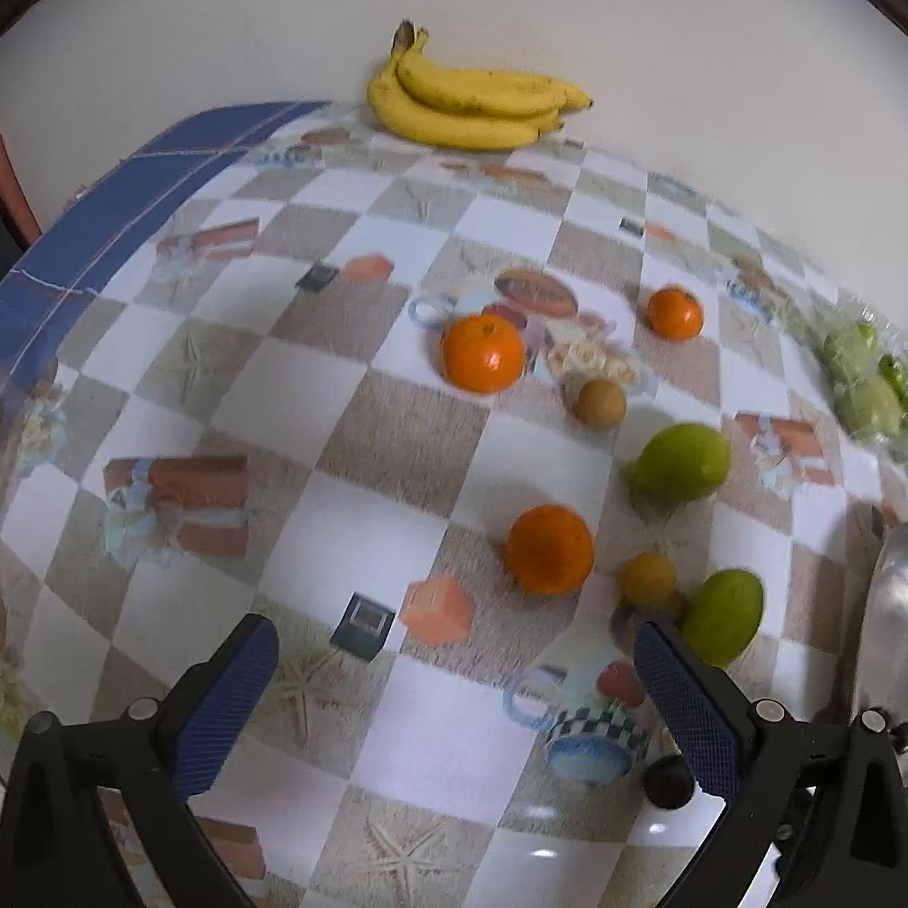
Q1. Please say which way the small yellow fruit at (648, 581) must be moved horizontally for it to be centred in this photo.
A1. left

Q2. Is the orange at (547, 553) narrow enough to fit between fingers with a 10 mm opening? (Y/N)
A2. N

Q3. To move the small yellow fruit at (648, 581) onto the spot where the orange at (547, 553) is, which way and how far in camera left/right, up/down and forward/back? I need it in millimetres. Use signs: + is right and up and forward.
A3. [-47, +15, -10]

